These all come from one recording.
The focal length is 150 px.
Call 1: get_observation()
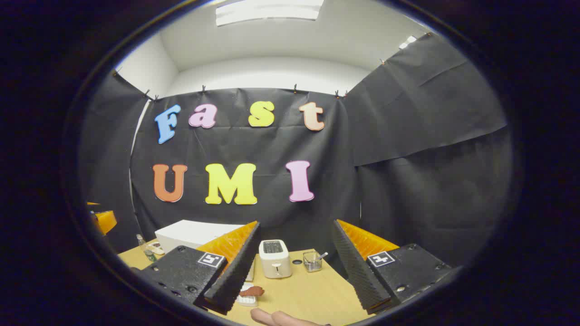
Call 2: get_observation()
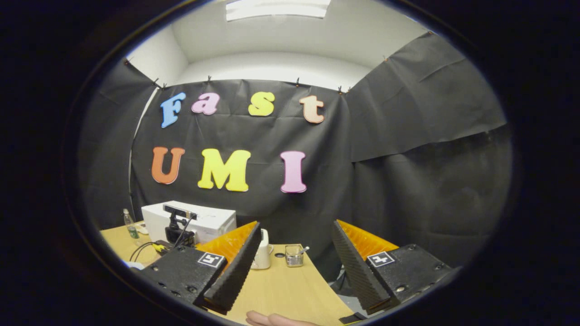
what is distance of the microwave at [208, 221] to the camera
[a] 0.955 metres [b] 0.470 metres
[b]
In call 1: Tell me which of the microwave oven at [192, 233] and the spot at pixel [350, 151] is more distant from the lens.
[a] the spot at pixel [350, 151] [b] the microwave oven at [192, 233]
[a]
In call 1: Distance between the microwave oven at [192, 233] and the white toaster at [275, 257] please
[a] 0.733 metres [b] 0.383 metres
[b]
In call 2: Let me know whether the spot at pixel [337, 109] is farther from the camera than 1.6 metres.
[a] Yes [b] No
[b]
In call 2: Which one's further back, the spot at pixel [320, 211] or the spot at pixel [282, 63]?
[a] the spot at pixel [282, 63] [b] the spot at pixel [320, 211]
[a]
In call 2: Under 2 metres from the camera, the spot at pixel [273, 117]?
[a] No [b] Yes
[b]
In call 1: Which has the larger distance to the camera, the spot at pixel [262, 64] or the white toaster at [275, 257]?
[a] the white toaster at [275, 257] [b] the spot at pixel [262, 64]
[b]
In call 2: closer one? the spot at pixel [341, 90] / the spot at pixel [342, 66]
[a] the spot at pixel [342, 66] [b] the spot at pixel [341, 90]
[b]
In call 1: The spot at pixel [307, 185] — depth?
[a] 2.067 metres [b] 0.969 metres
[b]
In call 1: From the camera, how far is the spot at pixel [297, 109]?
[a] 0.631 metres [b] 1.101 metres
[b]
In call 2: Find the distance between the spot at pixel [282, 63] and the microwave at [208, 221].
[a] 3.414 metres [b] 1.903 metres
[b]
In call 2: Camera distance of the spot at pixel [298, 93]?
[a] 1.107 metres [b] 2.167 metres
[a]
